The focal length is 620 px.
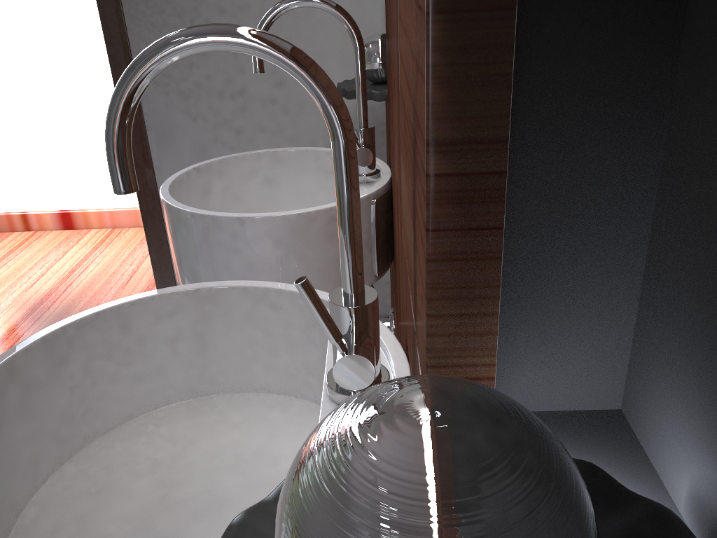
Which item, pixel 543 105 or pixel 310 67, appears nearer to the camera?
pixel 543 105

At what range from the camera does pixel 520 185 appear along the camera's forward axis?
31cm

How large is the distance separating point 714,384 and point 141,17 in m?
1.50

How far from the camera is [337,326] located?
479 millimetres

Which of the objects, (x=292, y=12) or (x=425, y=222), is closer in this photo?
(x=425, y=222)

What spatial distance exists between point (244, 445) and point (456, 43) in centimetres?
55

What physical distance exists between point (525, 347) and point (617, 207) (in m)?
0.09

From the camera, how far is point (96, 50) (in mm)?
3006

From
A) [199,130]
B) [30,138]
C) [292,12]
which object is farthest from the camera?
[30,138]

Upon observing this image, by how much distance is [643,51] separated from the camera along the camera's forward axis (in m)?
0.28

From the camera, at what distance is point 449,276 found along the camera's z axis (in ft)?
1.08

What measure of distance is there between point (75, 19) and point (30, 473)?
2.87 meters

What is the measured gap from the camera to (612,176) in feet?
1.01

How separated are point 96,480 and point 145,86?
17.5 inches

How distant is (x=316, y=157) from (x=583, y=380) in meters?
1.01

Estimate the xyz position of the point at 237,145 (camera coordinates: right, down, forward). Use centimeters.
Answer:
(-31, -31, 158)

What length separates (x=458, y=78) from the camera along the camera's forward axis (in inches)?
11.3

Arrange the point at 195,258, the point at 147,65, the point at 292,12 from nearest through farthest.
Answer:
1. the point at 147,65
2. the point at 195,258
3. the point at 292,12

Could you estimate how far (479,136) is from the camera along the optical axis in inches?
11.7

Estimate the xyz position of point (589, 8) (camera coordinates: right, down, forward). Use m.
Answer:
(0.10, -0.12, 0.28)

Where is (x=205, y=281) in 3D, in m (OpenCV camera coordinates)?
(-0.25, 0.02, 1.03)

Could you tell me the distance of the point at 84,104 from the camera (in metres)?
3.12

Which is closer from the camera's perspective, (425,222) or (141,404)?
(425,222)
